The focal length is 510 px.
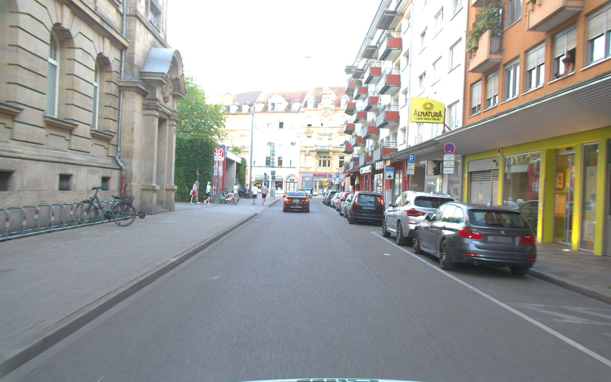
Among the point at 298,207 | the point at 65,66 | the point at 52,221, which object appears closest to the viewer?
the point at 52,221

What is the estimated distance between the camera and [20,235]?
12594mm

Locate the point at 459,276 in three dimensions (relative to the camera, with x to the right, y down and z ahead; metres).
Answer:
(2.93, 1.67, 10.14)

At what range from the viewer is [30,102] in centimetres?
1398

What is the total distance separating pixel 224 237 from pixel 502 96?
12.4 metres

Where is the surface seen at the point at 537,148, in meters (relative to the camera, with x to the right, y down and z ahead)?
(7.76, -1.28, 17.55)

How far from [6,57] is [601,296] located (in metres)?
14.4

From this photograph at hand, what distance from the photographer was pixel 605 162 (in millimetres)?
13595

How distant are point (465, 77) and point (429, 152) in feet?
24.2

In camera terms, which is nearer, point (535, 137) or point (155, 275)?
point (155, 275)

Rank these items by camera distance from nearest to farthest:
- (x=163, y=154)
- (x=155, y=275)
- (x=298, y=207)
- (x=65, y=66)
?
(x=155, y=275) < (x=65, y=66) < (x=163, y=154) < (x=298, y=207)

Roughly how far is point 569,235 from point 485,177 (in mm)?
8917

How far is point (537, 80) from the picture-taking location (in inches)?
703

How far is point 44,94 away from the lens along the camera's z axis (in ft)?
48.3

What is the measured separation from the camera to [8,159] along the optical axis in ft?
41.2

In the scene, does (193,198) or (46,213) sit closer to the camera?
(46,213)

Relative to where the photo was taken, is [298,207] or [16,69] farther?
[298,207]

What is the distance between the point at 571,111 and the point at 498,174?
778 centimetres

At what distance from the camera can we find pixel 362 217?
24.5 m

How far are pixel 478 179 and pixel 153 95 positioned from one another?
604 inches

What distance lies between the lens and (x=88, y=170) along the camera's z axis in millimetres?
17405

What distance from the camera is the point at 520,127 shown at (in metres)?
16.6

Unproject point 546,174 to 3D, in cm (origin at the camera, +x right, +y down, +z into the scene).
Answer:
(777, -40, 1690)
